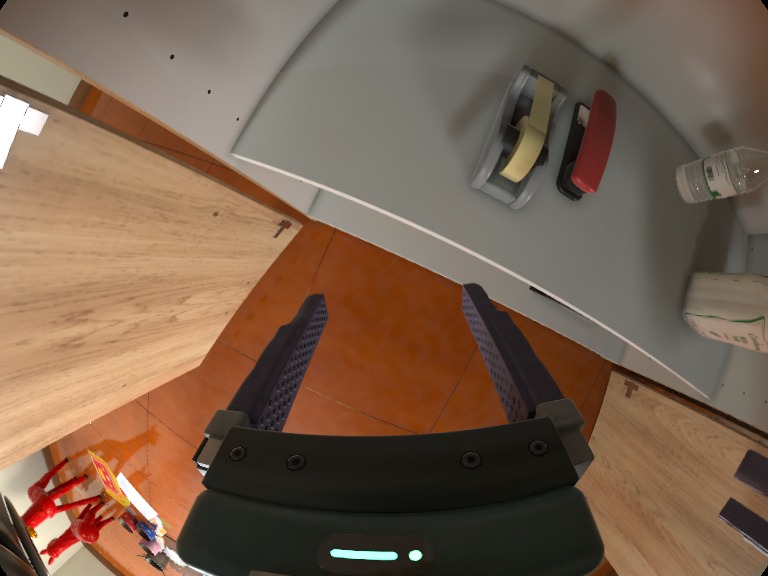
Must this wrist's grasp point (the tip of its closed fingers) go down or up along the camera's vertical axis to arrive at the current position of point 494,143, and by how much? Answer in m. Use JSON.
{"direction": "up", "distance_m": 0.139}

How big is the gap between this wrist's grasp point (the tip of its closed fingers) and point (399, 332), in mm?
580

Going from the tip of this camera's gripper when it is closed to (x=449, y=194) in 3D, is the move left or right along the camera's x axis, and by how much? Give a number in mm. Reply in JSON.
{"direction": "right", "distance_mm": 61}

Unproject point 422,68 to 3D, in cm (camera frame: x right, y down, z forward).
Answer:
(4.5, -25.8, 26.5)

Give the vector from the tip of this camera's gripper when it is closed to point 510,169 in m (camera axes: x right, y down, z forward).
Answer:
(0.108, -0.115, 0.057)

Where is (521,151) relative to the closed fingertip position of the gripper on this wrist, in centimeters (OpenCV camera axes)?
(11.2, -12.5, 3.8)

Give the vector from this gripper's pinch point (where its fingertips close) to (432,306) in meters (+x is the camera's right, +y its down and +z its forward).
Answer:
(0.120, 0.040, 0.563)

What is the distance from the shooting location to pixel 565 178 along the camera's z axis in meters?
0.255

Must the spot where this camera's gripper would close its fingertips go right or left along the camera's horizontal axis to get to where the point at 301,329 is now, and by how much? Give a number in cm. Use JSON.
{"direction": "left", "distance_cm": 4.4}

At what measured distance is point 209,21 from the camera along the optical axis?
134 mm

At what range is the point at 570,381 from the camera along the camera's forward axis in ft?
2.410

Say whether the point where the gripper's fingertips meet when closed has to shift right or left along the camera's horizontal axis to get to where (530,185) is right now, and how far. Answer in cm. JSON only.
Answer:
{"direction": "right", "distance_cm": 13.2}

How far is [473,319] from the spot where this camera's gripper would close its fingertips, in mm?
50

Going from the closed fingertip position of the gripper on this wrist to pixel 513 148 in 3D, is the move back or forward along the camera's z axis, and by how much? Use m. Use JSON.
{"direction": "forward", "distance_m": 0.052}

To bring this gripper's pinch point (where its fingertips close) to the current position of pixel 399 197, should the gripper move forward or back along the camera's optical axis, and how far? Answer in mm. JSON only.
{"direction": "forward", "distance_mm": 107}

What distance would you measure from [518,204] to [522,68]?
151mm

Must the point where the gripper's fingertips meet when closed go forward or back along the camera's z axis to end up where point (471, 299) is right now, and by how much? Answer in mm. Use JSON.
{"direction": "back", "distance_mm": 26}

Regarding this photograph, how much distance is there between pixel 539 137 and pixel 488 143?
5.9 cm

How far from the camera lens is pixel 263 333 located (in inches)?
29.37

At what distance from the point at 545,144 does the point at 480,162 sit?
0.238 ft
